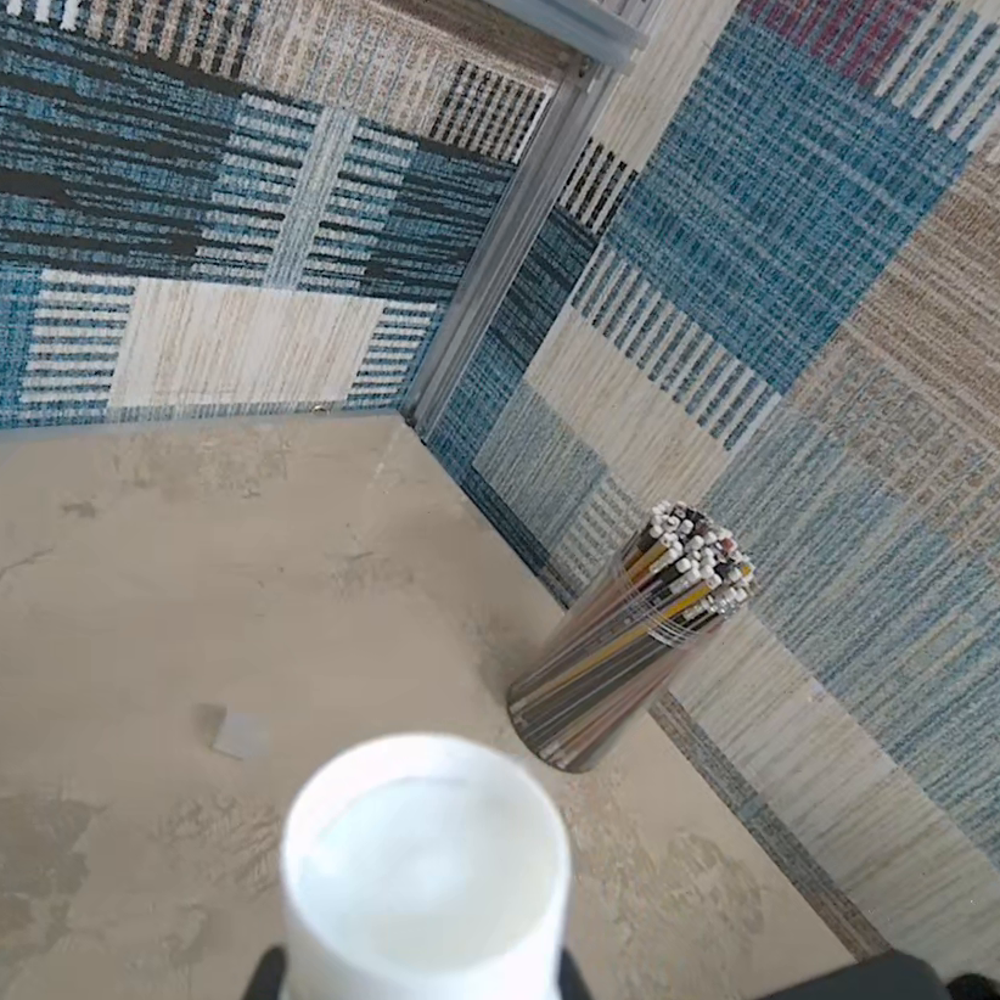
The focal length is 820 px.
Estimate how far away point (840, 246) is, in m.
0.609
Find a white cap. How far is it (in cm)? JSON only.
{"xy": [421, 876], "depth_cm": 6.3}
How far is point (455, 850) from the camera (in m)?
0.065
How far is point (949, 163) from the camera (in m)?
0.557
